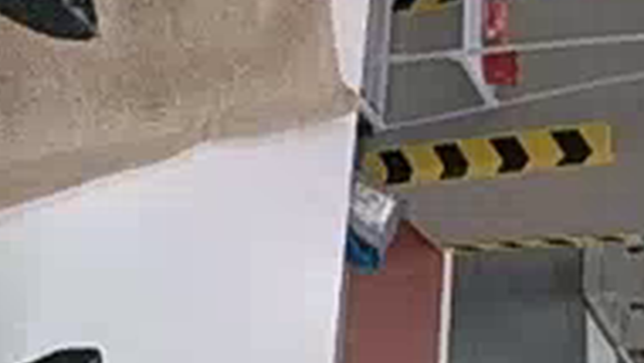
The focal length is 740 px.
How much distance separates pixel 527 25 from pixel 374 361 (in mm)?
1199

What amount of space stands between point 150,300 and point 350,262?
196.9 centimetres

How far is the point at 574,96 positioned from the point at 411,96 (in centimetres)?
53.7

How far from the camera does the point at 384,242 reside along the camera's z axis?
2225mm

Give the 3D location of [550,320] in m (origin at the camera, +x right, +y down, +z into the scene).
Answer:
(1.608, 0.977, 5.043)

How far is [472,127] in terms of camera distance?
2.28 meters

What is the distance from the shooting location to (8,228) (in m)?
0.28

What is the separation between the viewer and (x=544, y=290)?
4.90 meters

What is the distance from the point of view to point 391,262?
260.7 centimetres

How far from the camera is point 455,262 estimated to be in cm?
327.5

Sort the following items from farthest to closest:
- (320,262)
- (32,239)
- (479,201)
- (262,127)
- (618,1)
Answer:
1. (479,201)
2. (618,1)
3. (320,262)
4. (262,127)
5. (32,239)

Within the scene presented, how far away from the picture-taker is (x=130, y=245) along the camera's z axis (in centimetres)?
33.3

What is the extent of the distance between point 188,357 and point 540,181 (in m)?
2.11

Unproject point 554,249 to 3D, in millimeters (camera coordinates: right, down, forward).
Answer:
(1727, 505, 5344)

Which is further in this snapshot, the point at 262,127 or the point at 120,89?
the point at 262,127

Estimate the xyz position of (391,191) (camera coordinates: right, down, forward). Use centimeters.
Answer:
(24.1, 3.6, 250.9)

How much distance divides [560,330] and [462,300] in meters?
2.42

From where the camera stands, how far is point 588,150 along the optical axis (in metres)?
2.11

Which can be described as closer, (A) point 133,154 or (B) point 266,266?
(A) point 133,154

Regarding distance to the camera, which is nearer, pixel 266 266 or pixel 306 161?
pixel 266 266

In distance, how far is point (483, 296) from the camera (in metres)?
3.60

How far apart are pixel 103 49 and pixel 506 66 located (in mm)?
1953

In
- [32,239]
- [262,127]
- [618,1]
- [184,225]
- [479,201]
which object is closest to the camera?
[32,239]
